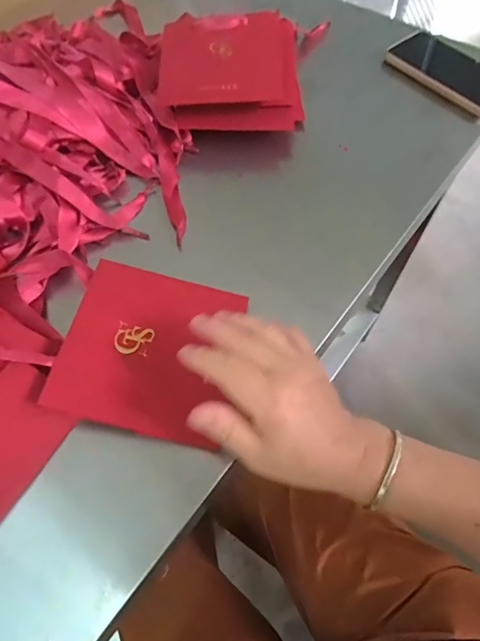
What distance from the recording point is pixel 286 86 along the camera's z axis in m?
0.491

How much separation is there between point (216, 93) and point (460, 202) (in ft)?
4.075

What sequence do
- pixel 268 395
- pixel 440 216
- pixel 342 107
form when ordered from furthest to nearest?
pixel 440 216 > pixel 342 107 > pixel 268 395

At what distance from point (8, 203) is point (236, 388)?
30.5cm

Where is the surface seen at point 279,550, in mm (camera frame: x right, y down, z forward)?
(46, 270, 504)

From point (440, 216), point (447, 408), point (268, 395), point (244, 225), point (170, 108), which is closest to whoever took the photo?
point (268, 395)

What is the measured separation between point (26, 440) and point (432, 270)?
1242mm

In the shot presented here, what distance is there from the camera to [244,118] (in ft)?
1.638

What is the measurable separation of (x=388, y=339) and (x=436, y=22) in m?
1.153

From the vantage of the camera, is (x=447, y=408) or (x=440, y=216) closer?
(x=447, y=408)

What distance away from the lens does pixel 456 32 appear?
1496 millimetres

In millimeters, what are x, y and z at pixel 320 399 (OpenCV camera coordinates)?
(54, 53, 291)

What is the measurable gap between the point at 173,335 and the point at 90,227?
6.44 inches

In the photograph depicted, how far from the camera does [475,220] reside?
140.5 centimetres

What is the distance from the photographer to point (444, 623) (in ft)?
1.308

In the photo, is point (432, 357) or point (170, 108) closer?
point (170, 108)

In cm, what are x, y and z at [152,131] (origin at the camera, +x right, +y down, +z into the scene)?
(-10.1, -21.9, 49.7)

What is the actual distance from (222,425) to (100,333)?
0.140 m

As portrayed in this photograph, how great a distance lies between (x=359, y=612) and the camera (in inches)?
17.67

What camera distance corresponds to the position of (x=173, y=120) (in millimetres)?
496

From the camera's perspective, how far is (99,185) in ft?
1.499

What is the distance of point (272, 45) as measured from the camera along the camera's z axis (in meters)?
0.495

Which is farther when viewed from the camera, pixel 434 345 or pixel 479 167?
pixel 479 167
